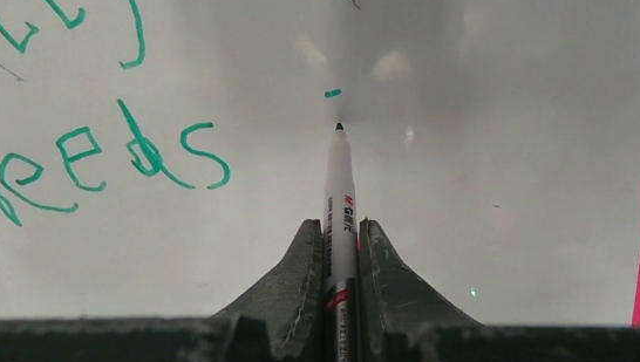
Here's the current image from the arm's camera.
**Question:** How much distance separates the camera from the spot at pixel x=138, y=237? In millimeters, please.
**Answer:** 243

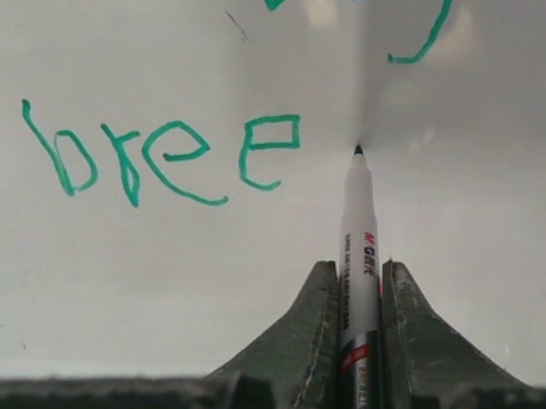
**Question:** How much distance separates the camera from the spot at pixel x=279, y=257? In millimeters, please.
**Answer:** 230

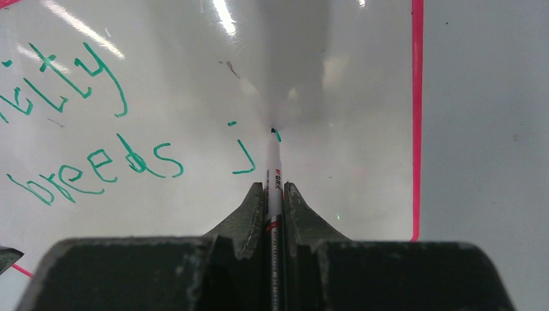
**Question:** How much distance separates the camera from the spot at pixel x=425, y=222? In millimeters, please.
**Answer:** 277

